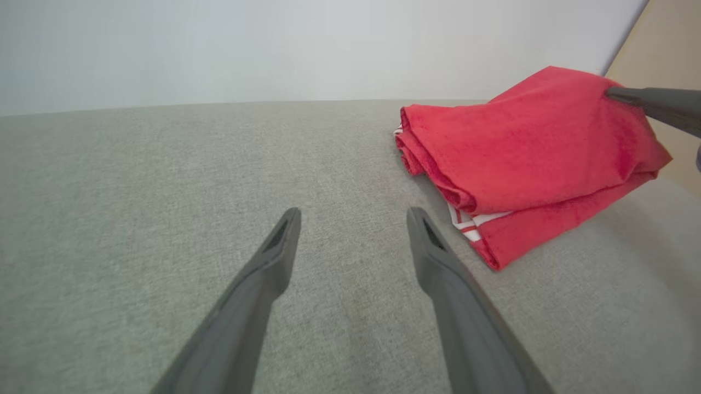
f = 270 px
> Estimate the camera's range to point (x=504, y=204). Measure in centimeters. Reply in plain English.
Measured from the camera, point (x=504, y=204) is 18.9 cm away.
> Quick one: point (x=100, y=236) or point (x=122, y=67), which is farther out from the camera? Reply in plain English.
Comparing point (x=100, y=236) and point (x=122, y=67), the more distant object is point (x=122, y=67).
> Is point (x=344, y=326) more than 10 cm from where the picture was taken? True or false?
True.
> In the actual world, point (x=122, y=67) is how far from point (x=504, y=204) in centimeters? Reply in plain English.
The distance from point (x=122, y=67) to point (x=504, y=204) is 56.8 cm.
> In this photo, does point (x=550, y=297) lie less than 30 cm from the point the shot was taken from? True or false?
True.
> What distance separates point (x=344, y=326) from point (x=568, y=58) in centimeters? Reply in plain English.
A string stretched from point (x=344, y=326) to point (x=568, y=58) would measure 104.0 cm.
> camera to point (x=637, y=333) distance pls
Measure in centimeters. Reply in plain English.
Point (x=637, y=333) appears at a camera distance of 15.7 cm.
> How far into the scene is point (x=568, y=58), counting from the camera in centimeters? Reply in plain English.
The image puts point (x=568, y=58) at a depth of 75.6 cm.
